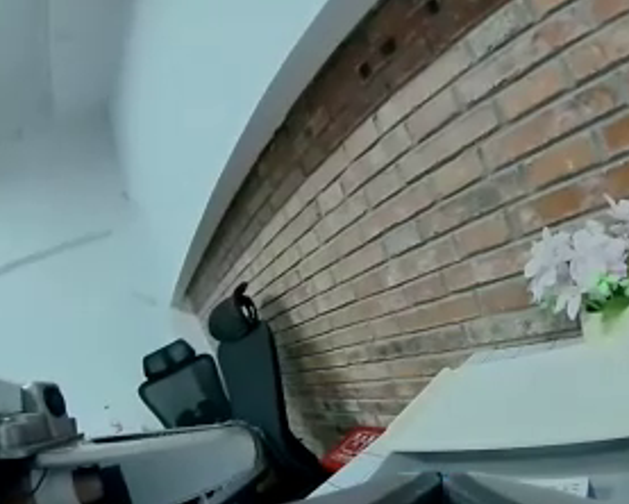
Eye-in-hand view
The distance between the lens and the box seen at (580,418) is 16.4 cm.
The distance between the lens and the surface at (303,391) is 141.5 cm.
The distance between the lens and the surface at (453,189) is 58.2 cm.
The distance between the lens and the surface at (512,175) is 48.0 cm.
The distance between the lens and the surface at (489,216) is 53.0 cm.
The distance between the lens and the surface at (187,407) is 215.9 cm.
